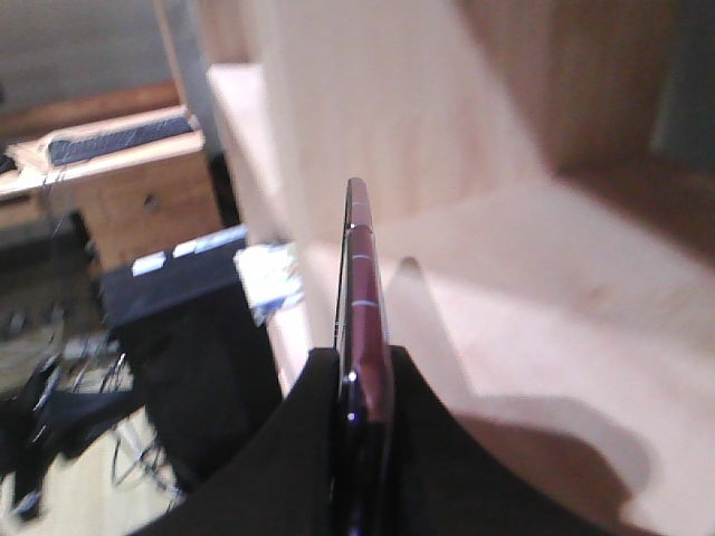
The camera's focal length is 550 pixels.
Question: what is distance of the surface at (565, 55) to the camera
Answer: 15.1 inches

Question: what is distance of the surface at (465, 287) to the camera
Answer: 13.1 inches

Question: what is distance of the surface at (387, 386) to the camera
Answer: 3.6 inches

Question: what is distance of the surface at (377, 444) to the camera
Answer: 3.3 inches

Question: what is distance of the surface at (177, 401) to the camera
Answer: 54.1 inches

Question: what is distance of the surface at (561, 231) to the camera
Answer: 14.7 inches

